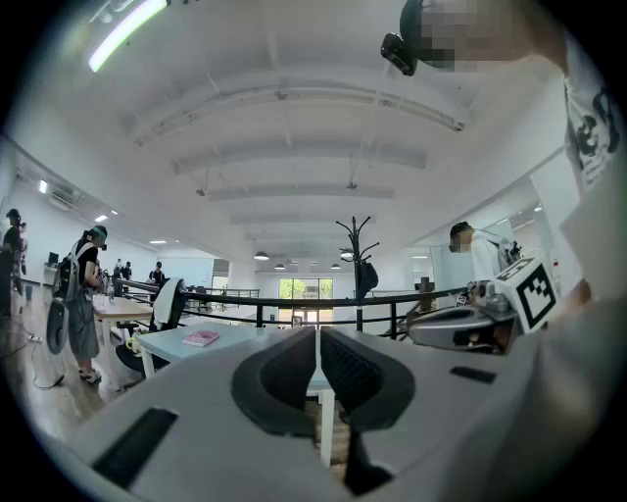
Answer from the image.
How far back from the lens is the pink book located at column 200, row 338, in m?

Roughly 0.71 metres.

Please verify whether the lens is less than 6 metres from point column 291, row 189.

yes

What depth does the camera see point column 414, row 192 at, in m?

The camera is 3.25 metres from point column 414, row 192.

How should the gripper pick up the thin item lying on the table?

Grip it gently by an edge

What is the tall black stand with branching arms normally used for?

Hanging coats and bags

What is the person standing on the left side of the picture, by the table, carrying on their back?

The person is carrying a backpack.

